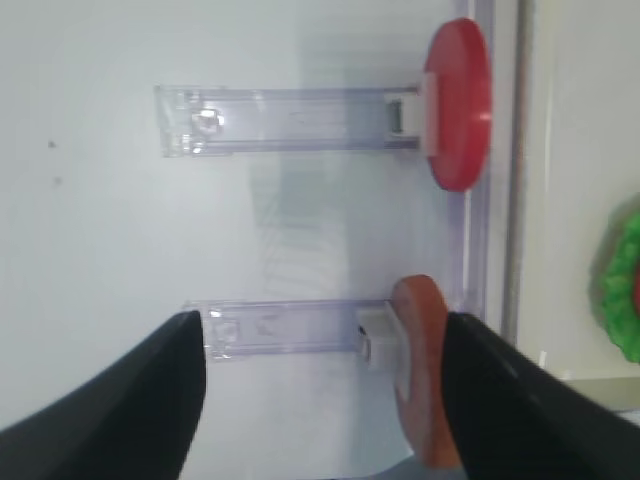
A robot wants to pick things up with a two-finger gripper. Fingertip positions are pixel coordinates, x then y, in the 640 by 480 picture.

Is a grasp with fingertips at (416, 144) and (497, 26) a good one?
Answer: Yes

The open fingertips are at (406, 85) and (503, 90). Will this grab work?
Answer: Yes

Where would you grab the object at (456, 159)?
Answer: [[402, 50], [507, 137]]

